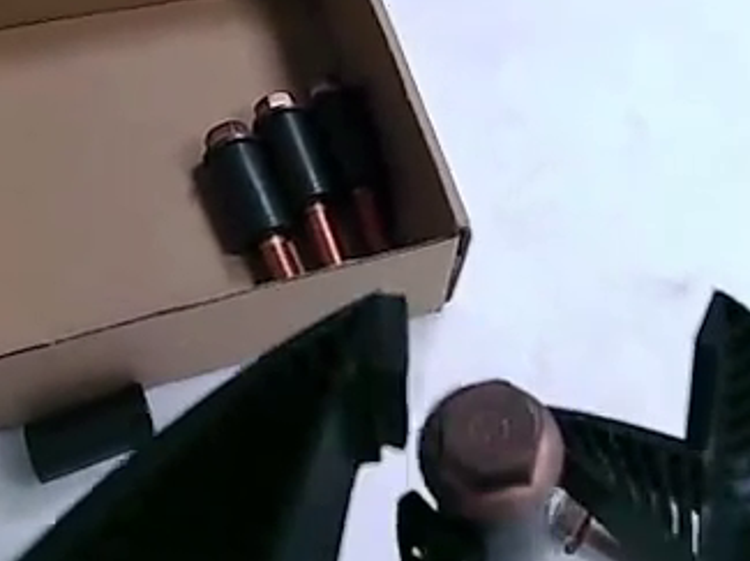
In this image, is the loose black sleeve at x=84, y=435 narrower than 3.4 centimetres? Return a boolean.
true
